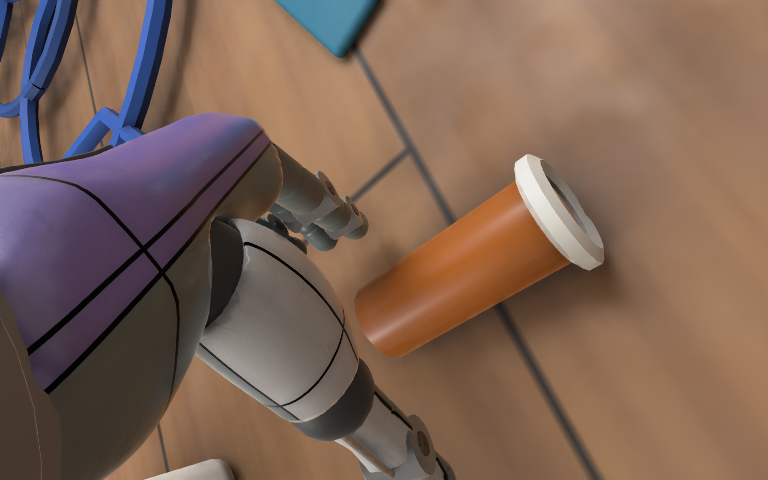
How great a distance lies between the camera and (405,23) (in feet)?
0.793

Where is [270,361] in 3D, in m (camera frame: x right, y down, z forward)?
(-0.022, 0.024, 0.091)

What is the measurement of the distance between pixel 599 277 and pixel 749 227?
0.156 feet

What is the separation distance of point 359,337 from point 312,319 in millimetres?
149

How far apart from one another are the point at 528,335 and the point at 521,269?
39mm

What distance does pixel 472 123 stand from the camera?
0.212m

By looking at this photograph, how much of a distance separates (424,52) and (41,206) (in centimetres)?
20.5

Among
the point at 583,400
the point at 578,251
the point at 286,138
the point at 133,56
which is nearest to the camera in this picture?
the point at 578,251

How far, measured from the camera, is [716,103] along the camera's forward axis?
15.7 centimetres

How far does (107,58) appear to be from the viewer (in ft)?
1.546

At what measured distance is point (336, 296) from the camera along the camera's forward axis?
0.105 metres

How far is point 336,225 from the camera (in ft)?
0.623

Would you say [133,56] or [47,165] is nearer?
[47,165]

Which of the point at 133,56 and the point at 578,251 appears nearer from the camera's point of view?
the point at 578,251

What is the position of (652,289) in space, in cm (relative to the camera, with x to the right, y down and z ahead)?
(9.4, 1.7, 16.3)

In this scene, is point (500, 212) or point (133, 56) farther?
point (133, 56)

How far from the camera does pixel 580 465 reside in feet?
0.561

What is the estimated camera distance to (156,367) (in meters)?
0.066

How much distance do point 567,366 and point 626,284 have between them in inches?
1.49

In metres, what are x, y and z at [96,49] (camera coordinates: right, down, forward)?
(-0.304, -0.202, 0.491)

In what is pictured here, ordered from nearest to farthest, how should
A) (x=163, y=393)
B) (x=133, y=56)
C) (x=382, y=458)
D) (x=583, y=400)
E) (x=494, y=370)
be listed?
1. (x=163, y=393)
2. (x=382, y=458)
3. (x=583, y=400)
4. (x=494, y=370)
5. (x=133, y=56)

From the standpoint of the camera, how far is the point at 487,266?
165mm

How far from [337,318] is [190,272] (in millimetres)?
37
